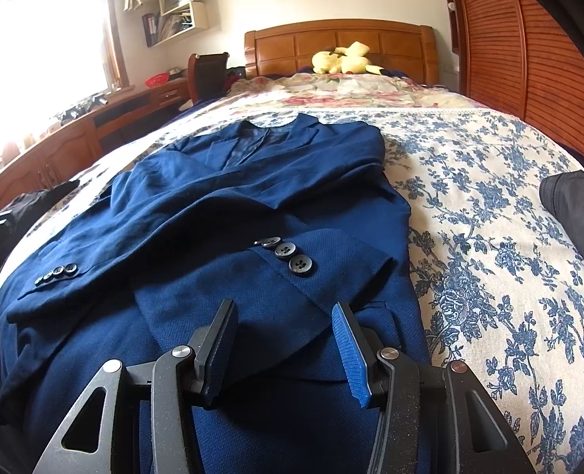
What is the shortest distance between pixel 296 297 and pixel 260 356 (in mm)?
40

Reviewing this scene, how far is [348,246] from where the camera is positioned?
155 mm

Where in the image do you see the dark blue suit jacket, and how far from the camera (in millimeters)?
[227,202], 192 millimeters

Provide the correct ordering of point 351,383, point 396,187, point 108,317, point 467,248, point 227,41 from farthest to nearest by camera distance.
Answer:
1. point 227,41
2. point 396,187
3. point 467,248
4. point 108,317
5. point 351,383

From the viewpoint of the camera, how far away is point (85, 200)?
38.7 centimetres

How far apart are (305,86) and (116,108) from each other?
1181mm

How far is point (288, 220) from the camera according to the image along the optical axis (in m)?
0.198

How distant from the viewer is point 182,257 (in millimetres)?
168

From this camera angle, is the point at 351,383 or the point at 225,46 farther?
the point at 225,46

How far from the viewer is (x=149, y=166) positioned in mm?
352

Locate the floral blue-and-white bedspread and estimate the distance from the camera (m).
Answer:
(488, 226), 0.184 m

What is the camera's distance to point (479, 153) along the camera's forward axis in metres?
0.310

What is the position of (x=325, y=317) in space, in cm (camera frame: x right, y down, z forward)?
(1.7, 4.1, 11.8)

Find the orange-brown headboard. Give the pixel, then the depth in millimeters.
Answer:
(342, 41), 1304 millimeters

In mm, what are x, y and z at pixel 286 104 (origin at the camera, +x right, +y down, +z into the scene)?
(-19, -498, 814)

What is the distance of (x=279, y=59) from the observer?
58.67 inches

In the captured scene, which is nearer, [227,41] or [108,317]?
[108,317]

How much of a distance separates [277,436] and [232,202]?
0.168 m

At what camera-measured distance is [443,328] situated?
114 millimetres

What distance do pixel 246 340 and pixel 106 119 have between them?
1.595m
